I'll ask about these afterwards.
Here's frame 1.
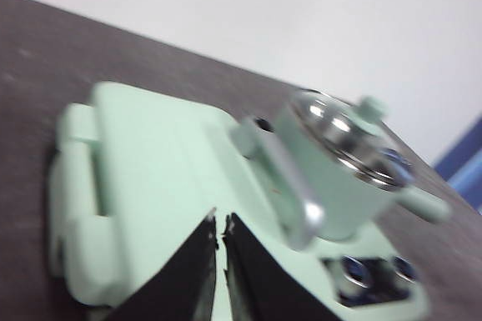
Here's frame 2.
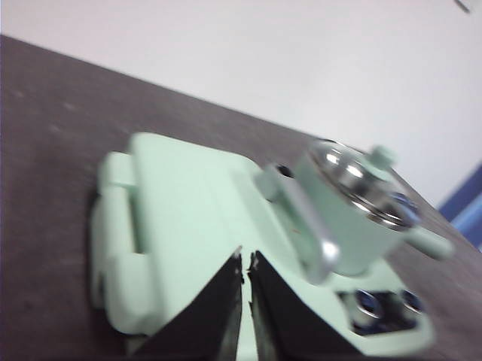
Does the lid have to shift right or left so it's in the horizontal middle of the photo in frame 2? Left.
